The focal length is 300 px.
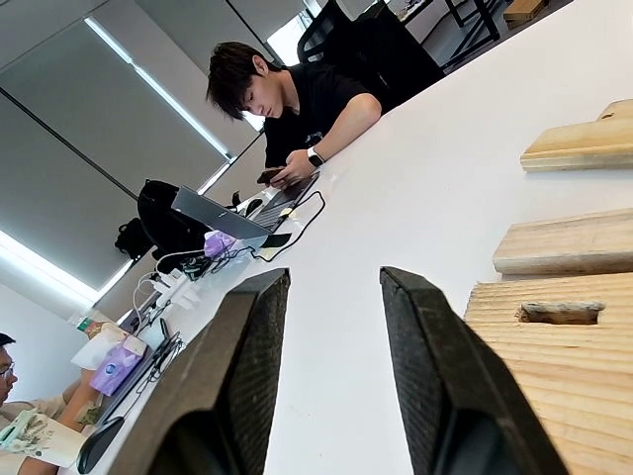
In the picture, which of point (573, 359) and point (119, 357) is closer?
point (573, 359)

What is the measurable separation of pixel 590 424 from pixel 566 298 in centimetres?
6.1

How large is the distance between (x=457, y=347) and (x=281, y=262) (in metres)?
0.51

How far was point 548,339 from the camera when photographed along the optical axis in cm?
14.3

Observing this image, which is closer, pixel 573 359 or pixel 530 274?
pixel 573 359

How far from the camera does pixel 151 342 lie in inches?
31.48

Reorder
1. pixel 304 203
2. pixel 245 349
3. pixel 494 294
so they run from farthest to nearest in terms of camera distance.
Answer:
pixel 304 203
pixel 494 294
pixel 245 349

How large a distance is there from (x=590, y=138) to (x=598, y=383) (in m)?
0.20

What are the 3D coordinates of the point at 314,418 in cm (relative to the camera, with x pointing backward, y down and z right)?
(-24.6, 13.2, -1.0)

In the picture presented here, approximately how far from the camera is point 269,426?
0.08 meters

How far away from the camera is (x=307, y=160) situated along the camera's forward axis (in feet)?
2.97

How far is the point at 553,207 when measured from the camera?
0.23 m

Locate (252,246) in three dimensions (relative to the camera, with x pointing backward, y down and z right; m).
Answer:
(-0.784, -0.027, -0.193)

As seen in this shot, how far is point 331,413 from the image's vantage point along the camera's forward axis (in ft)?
0.78

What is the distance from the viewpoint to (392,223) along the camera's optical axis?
0.38 m

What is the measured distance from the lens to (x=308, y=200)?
71.9 centimetres

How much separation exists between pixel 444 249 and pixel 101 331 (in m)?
0.87

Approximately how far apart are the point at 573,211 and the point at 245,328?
24.8 centimetres

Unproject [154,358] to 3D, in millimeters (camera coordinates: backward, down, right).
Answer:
(-686, 232, -392)

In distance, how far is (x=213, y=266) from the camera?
0.96m

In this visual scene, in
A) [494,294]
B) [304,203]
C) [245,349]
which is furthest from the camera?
[304,203]

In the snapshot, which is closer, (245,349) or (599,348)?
(245,349)
